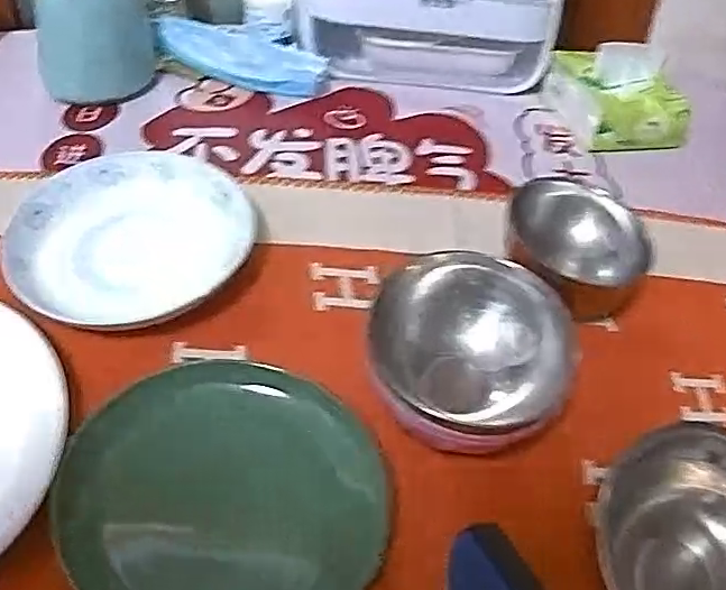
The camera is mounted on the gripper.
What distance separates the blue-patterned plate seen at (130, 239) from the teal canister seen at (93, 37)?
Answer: 22.0 cm
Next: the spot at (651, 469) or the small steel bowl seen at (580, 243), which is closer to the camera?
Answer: the spot at (651, 469)
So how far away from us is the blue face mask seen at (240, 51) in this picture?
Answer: 62.1 cm
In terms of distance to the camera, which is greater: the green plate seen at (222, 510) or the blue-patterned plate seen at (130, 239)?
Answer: the blue-patterned plate
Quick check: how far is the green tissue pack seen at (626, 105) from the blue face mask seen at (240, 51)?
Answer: 37.3 cm
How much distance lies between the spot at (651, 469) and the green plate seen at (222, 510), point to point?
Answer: 24.2 cm
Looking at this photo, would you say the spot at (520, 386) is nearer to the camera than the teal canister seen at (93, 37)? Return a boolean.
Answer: true
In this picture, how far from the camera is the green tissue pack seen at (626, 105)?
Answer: 61.1 cm
